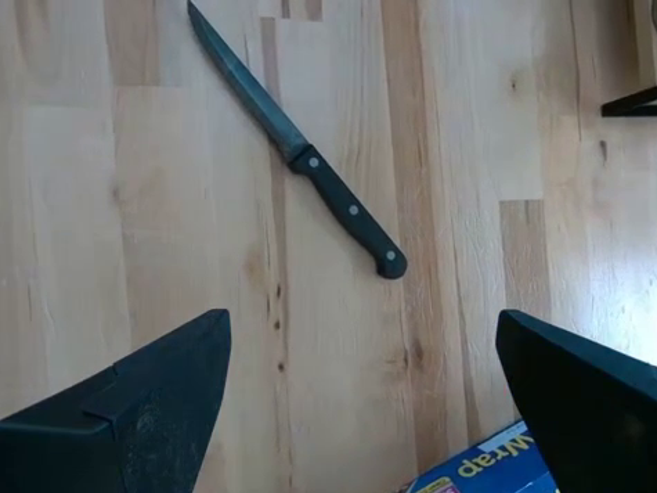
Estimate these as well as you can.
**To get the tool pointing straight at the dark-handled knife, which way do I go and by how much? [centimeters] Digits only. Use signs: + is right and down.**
[-2.2, -1.0]

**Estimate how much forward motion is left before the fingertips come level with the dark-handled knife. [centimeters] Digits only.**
18.6

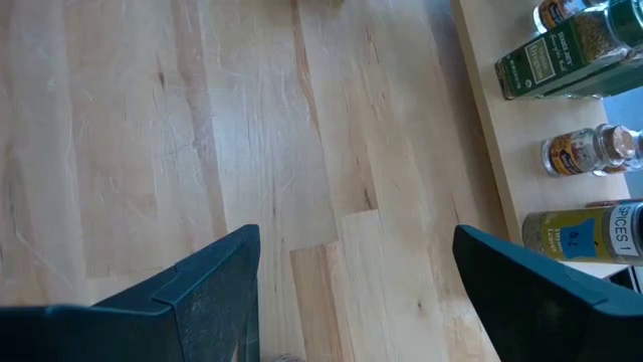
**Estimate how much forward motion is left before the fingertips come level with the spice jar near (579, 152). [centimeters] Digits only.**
19.1

